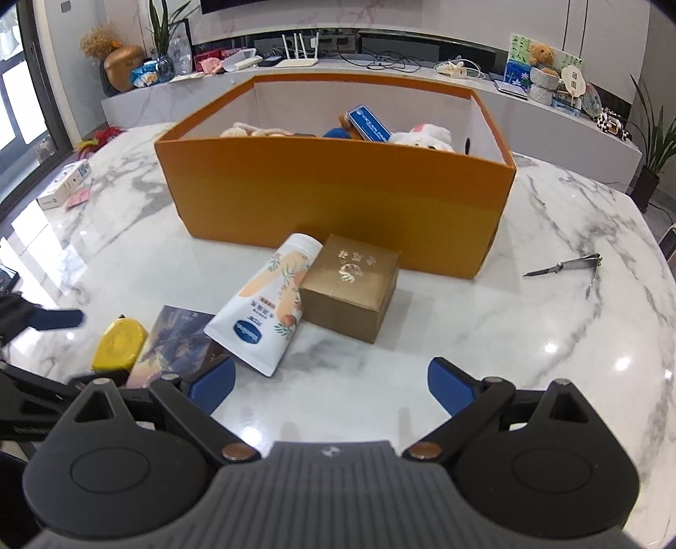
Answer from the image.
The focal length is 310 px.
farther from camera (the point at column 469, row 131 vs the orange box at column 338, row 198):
the point at column 469, row 131
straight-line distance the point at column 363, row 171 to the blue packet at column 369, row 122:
4.6 inches
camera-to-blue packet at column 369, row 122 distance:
10.8 inches
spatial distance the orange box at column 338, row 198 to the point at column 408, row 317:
3.9 inches
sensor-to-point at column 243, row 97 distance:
12.5 inches
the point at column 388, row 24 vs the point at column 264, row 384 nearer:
the point at column 264, row 384
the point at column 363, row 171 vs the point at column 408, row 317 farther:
the point at column 408, row 317
